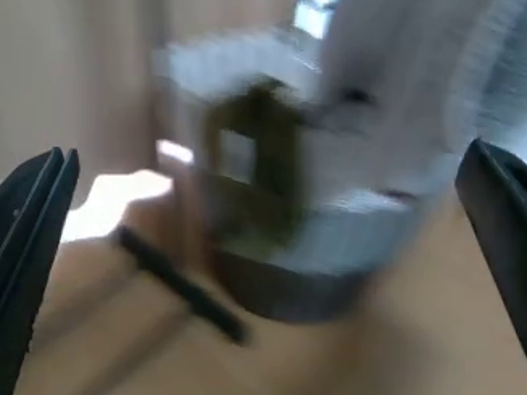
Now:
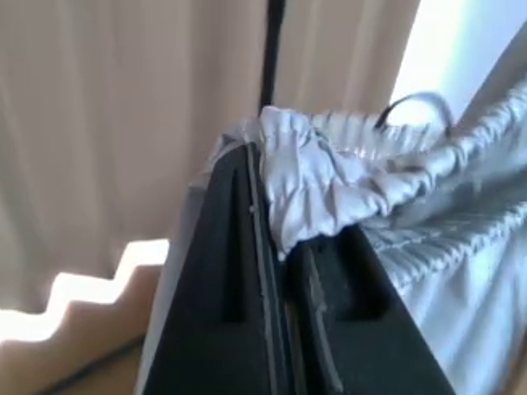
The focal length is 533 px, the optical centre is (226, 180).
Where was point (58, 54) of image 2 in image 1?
out of view
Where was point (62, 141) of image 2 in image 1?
out of view
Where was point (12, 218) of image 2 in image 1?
out of view
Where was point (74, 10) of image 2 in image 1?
out of view
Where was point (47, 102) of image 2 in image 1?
out of view
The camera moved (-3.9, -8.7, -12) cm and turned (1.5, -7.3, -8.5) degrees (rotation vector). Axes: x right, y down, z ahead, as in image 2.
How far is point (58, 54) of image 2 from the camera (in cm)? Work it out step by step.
In image 1: out of view, so can't triangulate
Depth: about 83.7 cm
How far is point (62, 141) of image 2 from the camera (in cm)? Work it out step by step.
In image 1: out of view, so can't triangulate
Depth: about 94.2 cm
